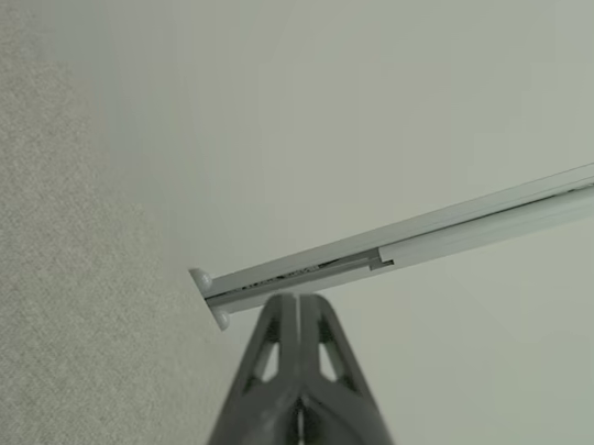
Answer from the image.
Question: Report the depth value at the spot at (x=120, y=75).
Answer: about 70.4 cm

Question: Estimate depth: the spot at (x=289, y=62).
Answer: about 69.4 cm

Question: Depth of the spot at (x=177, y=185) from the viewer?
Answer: about 76.2 cm

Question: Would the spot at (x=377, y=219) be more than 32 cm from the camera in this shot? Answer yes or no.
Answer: yes

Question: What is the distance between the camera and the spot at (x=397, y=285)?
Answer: about 81.4 cm

